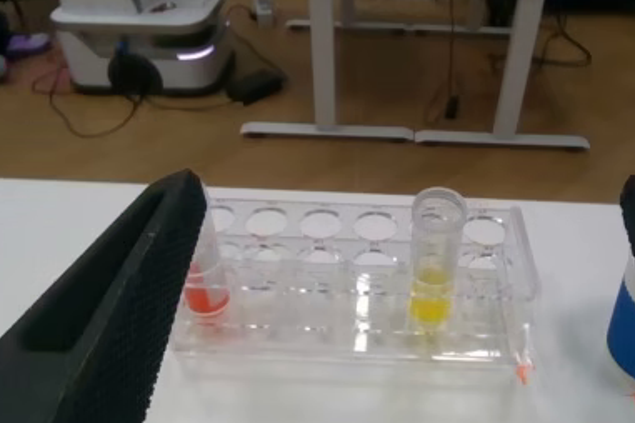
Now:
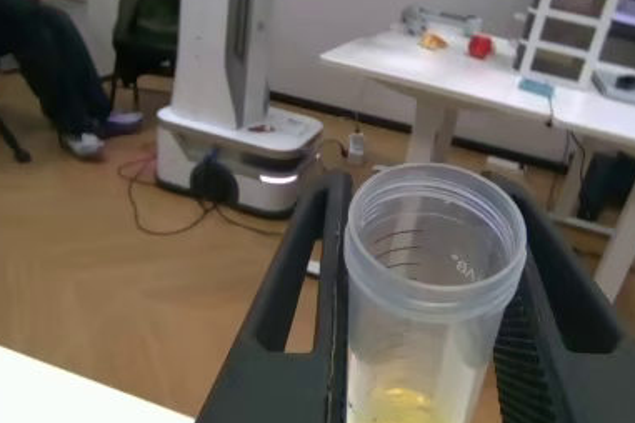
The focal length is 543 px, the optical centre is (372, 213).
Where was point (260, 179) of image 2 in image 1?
[178, 58]
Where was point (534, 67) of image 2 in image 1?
out of view
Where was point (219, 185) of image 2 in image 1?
[139, 75]
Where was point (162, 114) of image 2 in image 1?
[56, 16]
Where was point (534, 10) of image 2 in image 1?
out of view
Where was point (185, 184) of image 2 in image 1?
[105, 82]
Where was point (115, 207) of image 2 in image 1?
[45, 121]
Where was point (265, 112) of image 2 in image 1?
out of view
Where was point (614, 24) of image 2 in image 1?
out of view
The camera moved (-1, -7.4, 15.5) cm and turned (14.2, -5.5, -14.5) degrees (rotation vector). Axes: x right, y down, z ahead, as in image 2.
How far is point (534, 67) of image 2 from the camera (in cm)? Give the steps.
In image 1: out of view, so can't triangulate
Depth by eye ≈ 165.6 cm
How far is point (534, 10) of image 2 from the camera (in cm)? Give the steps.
In image 1: out of view, so can't triangulate
Depth by eye ≈ 158.1 cm
